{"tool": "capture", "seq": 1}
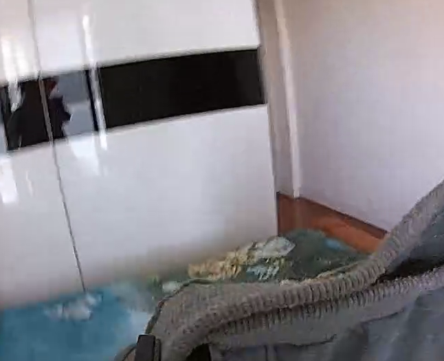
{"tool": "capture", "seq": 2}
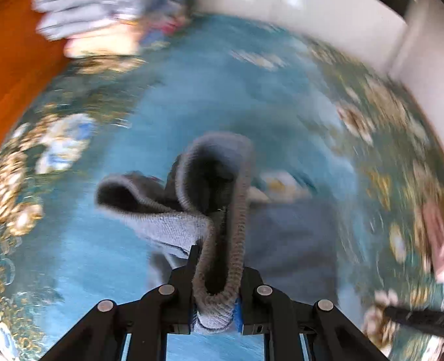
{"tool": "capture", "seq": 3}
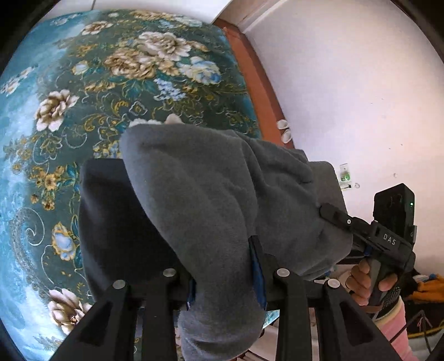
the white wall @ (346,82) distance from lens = 3 ft
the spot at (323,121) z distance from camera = 4 ft
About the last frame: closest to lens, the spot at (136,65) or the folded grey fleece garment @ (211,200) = The folded grey fleece garment @ (211,200)
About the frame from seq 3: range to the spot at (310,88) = 5 ft
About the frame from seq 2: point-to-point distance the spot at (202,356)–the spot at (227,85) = 2 ft
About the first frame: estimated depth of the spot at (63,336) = 4 ft
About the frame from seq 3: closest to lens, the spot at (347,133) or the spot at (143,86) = The spot at (143,86)
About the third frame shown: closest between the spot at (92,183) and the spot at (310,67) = The spot at (92,183)
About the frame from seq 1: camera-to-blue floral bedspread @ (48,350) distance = 4 ft
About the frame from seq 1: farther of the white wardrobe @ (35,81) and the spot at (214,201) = The spot at (214,201)
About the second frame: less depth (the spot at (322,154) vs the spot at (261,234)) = The spot at (261,234)
